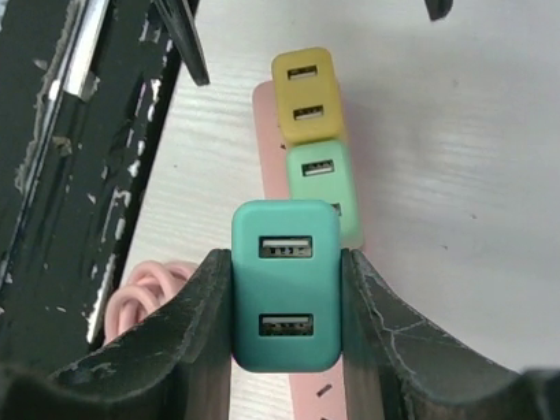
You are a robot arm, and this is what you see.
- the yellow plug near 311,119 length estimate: 39 mm
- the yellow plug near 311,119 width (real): 26 mm
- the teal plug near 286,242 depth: 138 mm
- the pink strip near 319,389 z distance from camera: 258 mm
